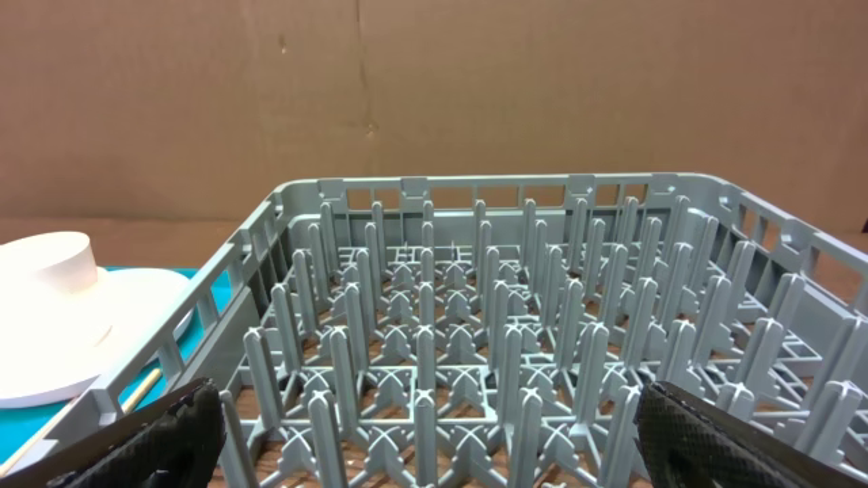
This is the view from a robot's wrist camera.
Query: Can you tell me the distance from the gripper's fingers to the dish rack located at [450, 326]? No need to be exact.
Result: 27 centimetres, roughly.
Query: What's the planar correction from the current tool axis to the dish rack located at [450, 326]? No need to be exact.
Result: Shift 2 centimetres to the right and 14 centimetres down.
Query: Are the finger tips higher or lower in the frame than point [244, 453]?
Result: The finger tips are higher in the frame.
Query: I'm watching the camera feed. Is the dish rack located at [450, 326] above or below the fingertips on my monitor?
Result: In the photo, the dish rack located at [450, 326] is above the fingertips.
